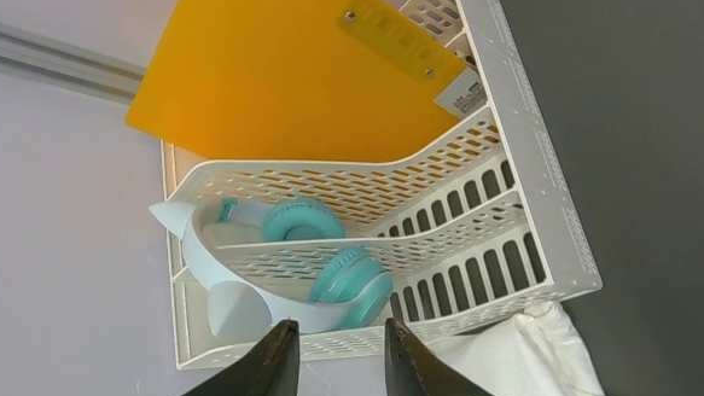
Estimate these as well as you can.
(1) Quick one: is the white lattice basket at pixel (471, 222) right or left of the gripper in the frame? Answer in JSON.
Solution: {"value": "right"}
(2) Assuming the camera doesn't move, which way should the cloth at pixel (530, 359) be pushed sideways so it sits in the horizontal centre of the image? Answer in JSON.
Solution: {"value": "left"}
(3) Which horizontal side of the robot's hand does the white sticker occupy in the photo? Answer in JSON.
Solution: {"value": "right"}
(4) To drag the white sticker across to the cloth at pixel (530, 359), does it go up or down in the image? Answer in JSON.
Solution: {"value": "down"}
